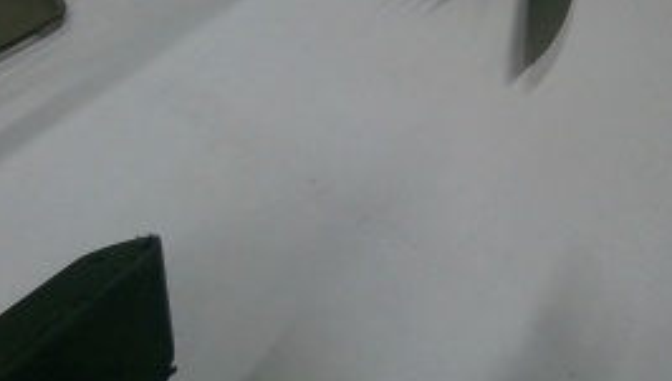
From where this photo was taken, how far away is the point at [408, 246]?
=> That's 140 mm.
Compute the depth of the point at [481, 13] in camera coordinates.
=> The camera is 205 mm from the point at [481, 13].
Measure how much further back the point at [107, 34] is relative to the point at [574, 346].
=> Looks like 58 mm.
